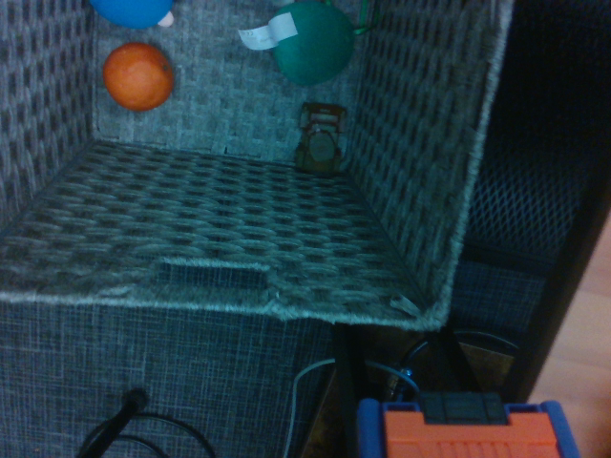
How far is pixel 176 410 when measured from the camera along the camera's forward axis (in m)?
0.543

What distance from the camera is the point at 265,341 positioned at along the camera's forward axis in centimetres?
52.1

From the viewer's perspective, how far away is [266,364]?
1.735ft

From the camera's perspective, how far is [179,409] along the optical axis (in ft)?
1.781

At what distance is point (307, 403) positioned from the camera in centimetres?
53.2

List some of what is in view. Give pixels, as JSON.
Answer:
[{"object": "small dark toy", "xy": [319, 140]}, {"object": "green ball", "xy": [315, 43]}, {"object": "orange ball", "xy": [138, 76]}]
